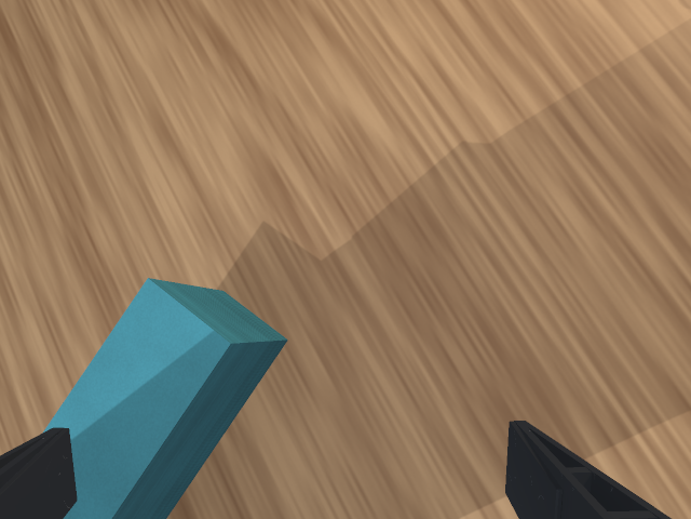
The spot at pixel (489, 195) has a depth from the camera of 20 cm.
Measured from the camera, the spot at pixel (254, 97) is 23 cm away.
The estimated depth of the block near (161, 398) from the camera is 16 cm.
